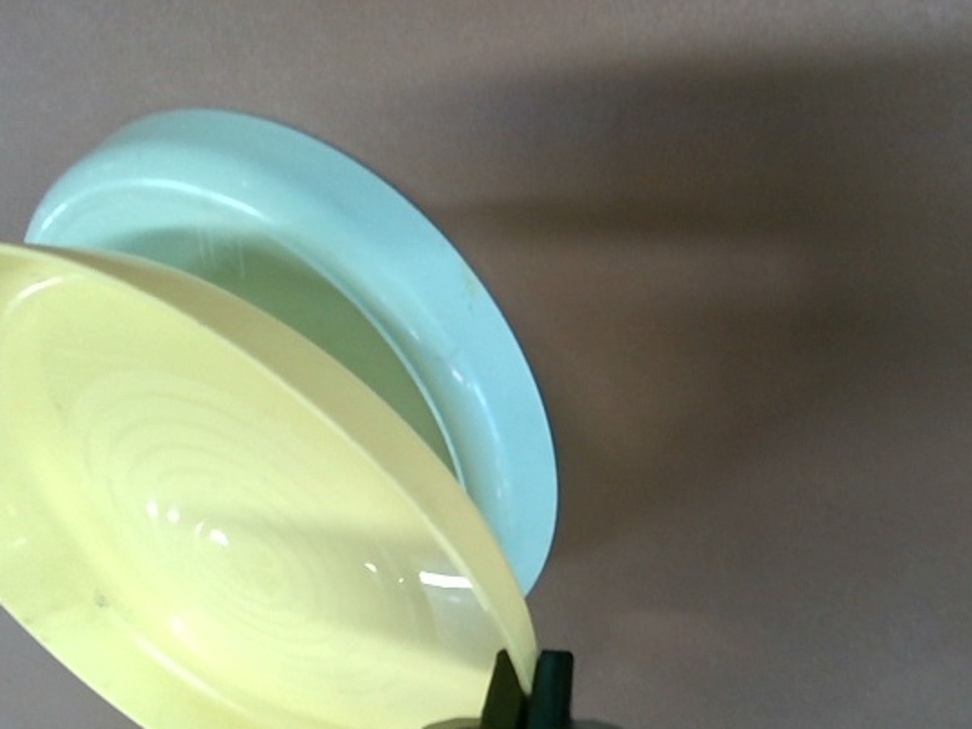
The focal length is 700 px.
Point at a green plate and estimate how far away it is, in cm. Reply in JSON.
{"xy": [437, 347], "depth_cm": 16.3}
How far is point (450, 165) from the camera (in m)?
0.159
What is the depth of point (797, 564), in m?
0.177
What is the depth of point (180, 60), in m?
0.170
